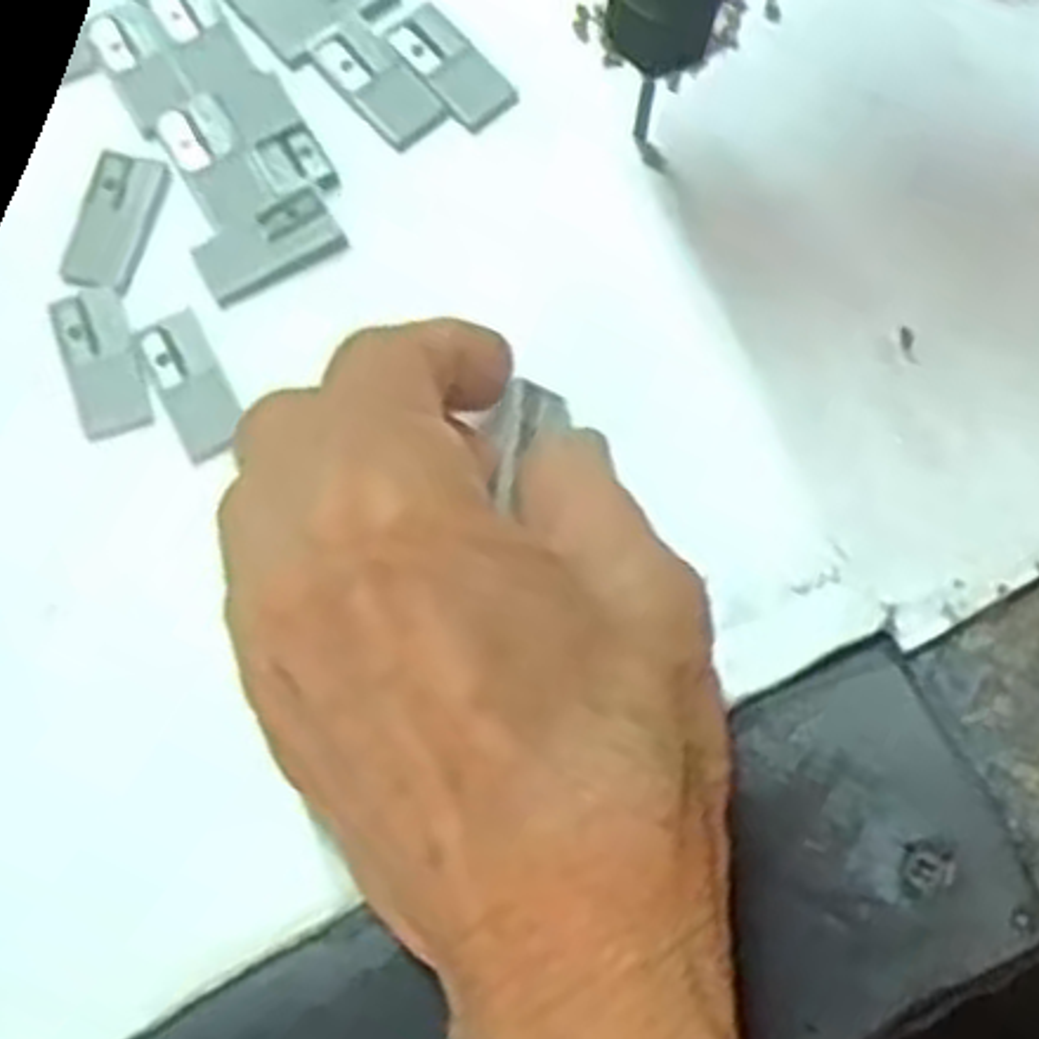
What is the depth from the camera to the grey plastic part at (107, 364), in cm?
29.7
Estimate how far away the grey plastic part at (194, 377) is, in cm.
29.7
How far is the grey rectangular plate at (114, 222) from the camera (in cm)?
30.6
